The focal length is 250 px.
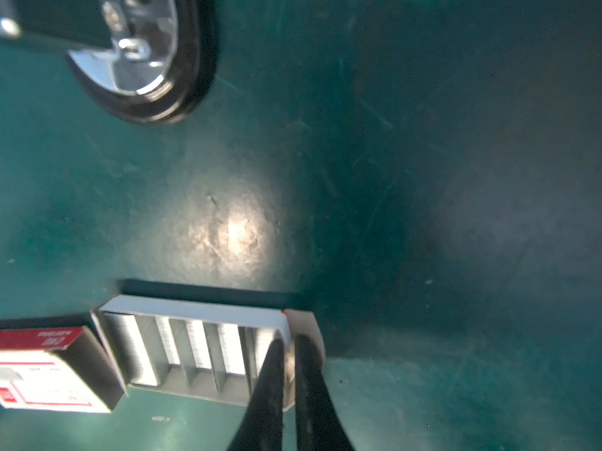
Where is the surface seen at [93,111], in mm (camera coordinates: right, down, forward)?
(-60, -31, 67)

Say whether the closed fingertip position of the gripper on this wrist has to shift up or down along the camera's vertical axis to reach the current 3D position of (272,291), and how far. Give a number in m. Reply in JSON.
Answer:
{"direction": "up", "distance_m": 0.023}

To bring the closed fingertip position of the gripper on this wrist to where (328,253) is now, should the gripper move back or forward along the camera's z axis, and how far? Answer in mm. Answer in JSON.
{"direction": "back", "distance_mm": 18}

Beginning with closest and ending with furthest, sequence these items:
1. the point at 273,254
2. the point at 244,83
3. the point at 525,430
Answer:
the point at 244,83, the point at 273,254, the point at 525,430

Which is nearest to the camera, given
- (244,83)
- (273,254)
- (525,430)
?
(244,83)

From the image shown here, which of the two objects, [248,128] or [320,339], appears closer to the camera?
[248,128]

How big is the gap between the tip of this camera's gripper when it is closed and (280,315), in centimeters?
1.6

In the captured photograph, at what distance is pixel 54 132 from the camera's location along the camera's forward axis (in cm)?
7.1

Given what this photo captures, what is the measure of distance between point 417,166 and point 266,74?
0.142ft

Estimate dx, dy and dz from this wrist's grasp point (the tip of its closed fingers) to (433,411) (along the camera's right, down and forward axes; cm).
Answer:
(5.7, 2.2, 0.8)

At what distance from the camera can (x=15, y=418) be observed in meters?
0.156

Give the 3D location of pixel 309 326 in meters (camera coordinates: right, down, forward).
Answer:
(0.002, 0.033, 0.092)

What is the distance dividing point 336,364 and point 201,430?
0.087m

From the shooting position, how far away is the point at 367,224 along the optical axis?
74 mm

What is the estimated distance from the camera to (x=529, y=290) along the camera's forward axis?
0.256 feet

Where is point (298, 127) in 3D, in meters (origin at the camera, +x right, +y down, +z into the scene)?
(-0.001, -0.024, 0.064)

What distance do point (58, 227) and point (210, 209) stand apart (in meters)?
0.062

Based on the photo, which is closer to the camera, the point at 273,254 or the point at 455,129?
the point at 455,129

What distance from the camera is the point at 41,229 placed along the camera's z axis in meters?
0.088

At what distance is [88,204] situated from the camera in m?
0.081

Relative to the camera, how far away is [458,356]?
0.092 metres

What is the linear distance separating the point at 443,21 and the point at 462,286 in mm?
65

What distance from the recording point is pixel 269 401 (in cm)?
6.8

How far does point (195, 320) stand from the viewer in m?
0.089

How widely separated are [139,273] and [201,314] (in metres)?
0.028

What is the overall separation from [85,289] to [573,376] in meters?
0.175
